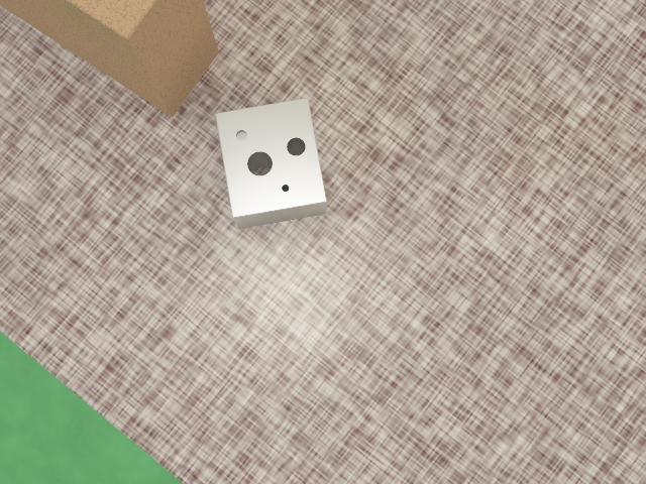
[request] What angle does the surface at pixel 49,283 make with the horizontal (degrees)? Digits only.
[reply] 0
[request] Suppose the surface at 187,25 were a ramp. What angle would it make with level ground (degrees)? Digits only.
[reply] 90
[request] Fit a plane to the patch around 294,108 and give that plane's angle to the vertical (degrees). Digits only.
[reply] 90
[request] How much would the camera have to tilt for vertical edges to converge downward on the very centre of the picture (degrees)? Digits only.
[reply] 8
